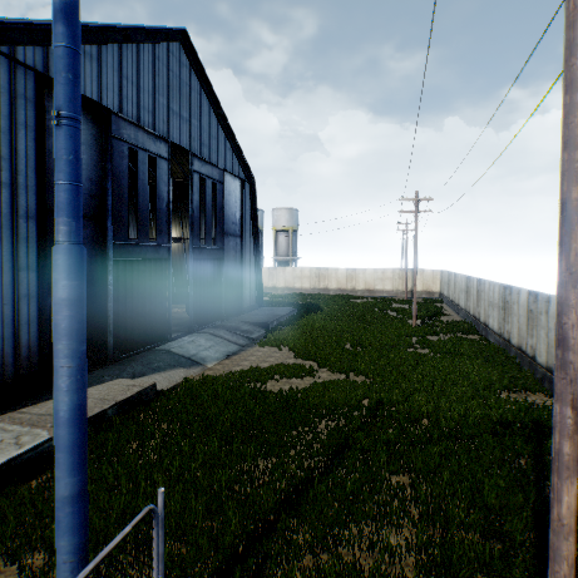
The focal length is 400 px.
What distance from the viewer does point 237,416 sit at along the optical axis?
12293 mm

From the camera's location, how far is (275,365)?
61.3 feet

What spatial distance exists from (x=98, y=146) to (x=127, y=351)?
29.4 feet

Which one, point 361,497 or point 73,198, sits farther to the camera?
point 361,497

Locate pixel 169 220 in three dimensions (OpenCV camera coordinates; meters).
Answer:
(-6.23, -3.66, 21.05)

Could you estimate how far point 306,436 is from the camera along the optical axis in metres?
11.8

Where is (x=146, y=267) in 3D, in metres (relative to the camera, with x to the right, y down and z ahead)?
(-6.82, -1.05, 19.32)

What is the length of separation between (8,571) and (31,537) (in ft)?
1.68

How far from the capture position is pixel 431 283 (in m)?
50.9

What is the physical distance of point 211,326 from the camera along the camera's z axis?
25969mm

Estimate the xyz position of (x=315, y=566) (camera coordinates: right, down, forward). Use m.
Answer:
(0.43, 4.44, 6.67)

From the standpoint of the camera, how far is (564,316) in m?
3.63

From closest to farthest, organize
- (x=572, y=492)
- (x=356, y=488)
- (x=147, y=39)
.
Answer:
(x=572, y=492)
(x=356, y=488)
(x=147, y=39)

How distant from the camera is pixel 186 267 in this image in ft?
121

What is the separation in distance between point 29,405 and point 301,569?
9715 mm

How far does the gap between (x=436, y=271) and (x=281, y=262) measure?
23.2m

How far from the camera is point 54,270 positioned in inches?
159

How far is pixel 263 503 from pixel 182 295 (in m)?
31.4

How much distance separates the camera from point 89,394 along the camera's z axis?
13318mm

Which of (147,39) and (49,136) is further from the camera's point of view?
(147,39)

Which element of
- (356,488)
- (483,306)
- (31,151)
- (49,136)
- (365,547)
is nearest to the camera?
(365,547)

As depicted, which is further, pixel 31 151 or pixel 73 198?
pixel 31 151

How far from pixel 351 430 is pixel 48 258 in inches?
475
